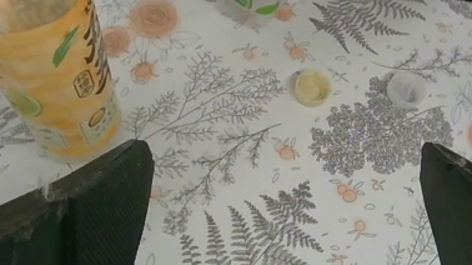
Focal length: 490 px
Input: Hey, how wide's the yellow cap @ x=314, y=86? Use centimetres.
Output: Around 3 centimetres across.
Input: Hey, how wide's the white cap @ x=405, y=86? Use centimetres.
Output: Around 4 centimetres across.
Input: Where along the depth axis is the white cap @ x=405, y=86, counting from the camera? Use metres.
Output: Somewhere near 0.44 metres.
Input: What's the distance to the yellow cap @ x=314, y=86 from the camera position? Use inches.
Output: The camera is 17 inches from the yellow cap @ x=314, y=86.
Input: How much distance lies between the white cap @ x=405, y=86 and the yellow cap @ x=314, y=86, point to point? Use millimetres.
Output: It's about 88 millimetres.
